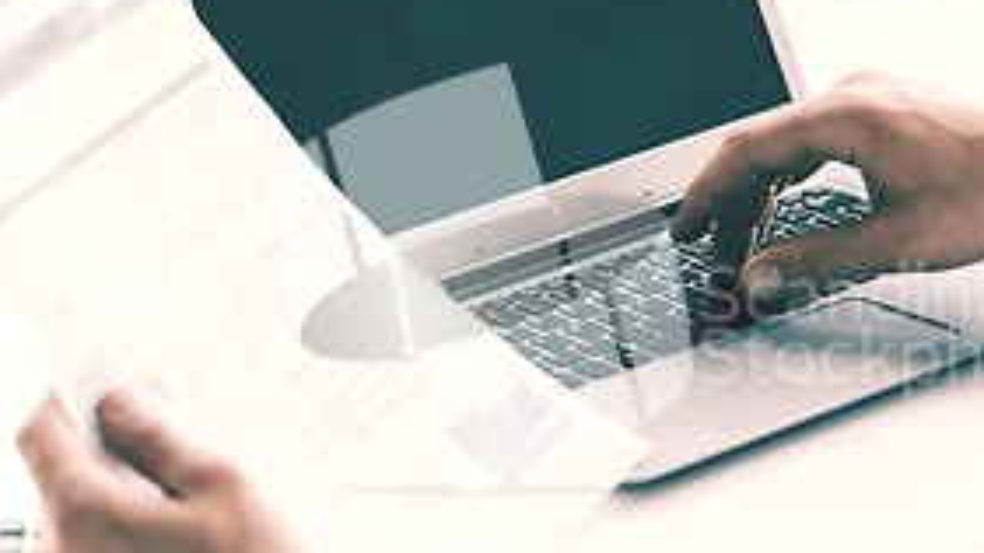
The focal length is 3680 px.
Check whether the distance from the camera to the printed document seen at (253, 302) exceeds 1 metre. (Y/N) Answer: Y
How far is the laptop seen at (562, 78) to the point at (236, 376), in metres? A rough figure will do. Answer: about 0.4 metres
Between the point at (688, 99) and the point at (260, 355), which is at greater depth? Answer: the point at (688, 99)
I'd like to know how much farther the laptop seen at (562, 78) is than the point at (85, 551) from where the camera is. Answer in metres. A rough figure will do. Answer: about 0.4 metres
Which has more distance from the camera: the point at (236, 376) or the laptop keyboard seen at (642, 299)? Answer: the laptop keyboard seen at (642, 299)
